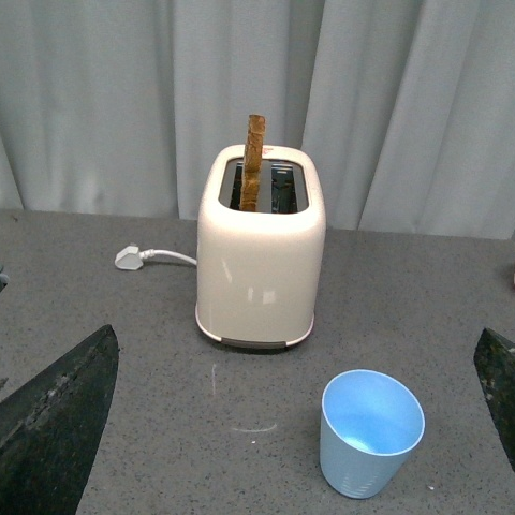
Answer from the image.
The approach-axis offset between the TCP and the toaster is 27.6 centimetres.
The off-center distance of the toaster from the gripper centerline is 0.6 centimetres to the left.
